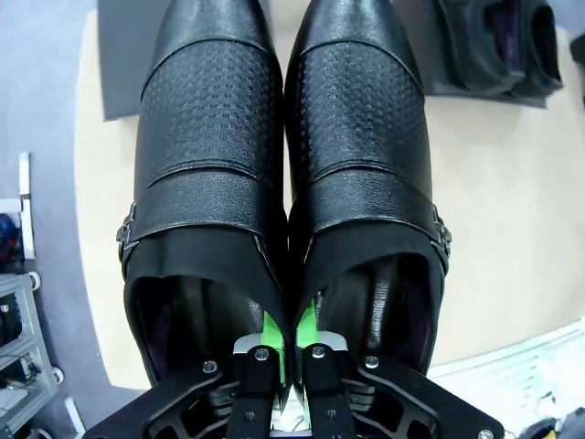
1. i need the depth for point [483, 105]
42.8 centimeters
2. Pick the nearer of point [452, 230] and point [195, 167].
point [195, 167]
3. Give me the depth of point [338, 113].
14.4 centimeters
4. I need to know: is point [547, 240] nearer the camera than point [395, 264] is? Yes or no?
no
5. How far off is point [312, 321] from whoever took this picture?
12.4 centimeters
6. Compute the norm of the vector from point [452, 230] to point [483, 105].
20.2 centimeters
